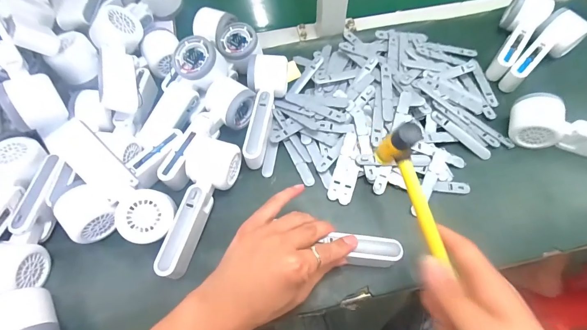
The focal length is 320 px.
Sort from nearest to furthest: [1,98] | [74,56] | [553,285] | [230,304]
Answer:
[230,304] < [1,98] < [74,56] < [553,285]

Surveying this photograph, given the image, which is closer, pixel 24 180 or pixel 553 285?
pixel 24 180

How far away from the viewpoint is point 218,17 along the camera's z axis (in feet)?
1.628

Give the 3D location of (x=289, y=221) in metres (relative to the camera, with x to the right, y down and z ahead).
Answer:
(-0.004, 0.057, 0.318)

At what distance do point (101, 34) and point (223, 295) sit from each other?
14.99 inches

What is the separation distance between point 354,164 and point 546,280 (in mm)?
827

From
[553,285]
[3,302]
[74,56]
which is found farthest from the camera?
[553,285]

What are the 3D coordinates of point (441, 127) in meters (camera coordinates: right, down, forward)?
(0.207, -0.052, 0.446)

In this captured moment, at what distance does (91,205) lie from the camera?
0.349 metres

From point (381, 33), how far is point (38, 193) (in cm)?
52.3

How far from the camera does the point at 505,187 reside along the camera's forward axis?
419 millimetres

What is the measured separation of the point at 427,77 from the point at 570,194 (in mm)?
242

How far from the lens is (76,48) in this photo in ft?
1.342

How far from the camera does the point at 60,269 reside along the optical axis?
1.208 ft

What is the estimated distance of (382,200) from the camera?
0.404m

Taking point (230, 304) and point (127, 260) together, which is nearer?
point (230, 304)

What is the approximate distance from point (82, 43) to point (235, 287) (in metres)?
0.371

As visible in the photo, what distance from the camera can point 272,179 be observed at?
16.71 inches

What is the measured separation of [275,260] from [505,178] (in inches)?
13.28

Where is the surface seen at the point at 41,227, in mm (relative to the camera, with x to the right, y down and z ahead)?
(-294, 73, 373)

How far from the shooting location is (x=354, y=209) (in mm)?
402

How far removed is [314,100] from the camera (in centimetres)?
45.5

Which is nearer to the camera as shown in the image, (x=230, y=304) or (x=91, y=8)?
(x=230, y=304)
